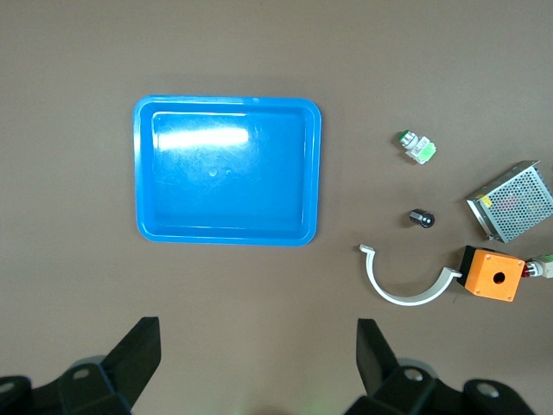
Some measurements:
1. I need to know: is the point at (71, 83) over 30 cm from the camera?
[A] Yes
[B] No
[A]
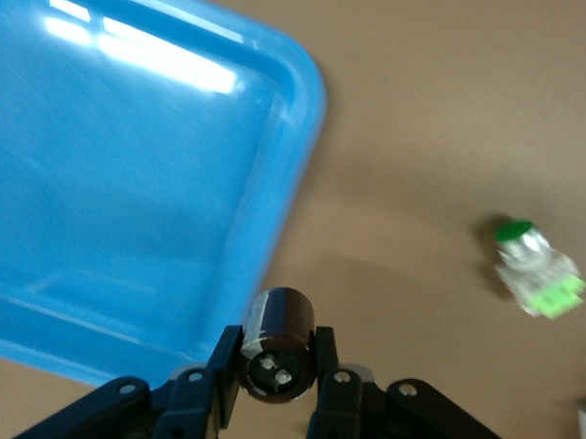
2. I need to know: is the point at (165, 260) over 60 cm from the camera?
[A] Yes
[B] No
[B]
